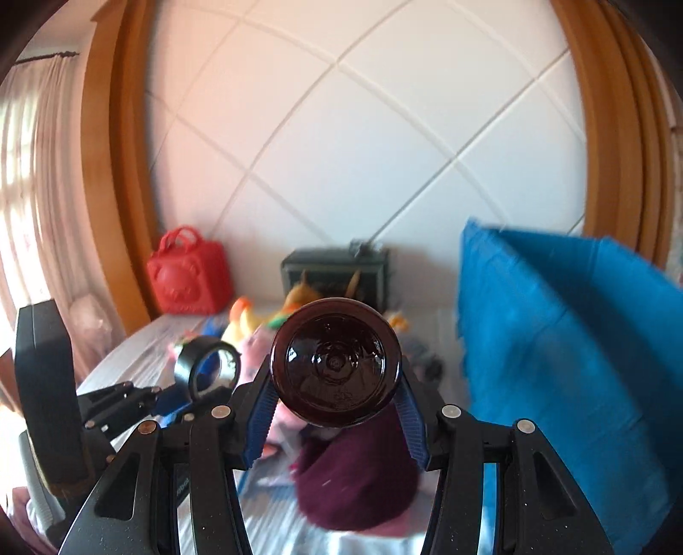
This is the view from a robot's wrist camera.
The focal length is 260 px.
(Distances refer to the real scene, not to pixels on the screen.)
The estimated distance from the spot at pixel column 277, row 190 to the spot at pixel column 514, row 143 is 69.6cm.
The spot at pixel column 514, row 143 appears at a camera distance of 50.7cm.
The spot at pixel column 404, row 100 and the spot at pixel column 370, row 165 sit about 20.9cm from each other.
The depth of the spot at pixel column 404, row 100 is 53.4cm.
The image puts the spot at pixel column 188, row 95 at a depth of 60.9cm.
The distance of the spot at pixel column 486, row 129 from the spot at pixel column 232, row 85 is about 75.2cm.
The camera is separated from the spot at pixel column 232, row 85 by 58.1cm.
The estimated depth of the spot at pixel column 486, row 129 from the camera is 51.4cm.
